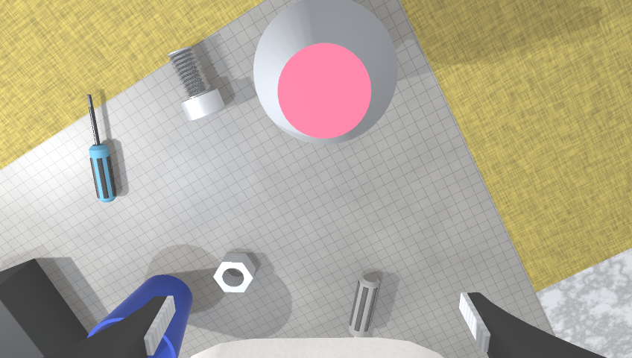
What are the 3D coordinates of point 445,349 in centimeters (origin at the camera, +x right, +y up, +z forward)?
(13.3, -17.5, 42.0)

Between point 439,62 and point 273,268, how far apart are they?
0.777 ft

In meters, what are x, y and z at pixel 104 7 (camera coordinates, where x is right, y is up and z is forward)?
(-0.165, 0.134, 0.320)

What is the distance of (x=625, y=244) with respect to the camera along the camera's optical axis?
376 mm

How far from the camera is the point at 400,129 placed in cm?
34.5

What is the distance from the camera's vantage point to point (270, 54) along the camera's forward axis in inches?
6.76

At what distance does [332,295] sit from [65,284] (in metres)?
0.26

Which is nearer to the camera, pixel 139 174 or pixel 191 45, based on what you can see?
pixel 191 45

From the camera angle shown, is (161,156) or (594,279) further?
(594,279)

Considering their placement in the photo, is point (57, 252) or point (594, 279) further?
point (594, 279)

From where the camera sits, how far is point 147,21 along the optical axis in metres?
0.32

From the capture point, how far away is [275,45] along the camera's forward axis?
169 mm

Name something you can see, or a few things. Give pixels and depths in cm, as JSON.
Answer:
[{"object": "cup", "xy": [143, 296], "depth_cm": 35.5}, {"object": "bottle", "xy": [325, 71], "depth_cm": 12.8}, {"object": "nut", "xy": [230, 280], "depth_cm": 39.0}, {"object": "screwdriver", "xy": [364, 305], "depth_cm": 38.1}, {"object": "bolt", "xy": [198, 95], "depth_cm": 31.5}, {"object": "block", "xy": [34, 315], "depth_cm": 37.5}]

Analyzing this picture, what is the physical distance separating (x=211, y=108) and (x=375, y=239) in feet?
0.61

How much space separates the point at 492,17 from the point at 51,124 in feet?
1.23

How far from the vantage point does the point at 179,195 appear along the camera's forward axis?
0.37m

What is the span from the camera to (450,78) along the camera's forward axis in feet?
1.08

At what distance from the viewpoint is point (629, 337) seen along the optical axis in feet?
4.87
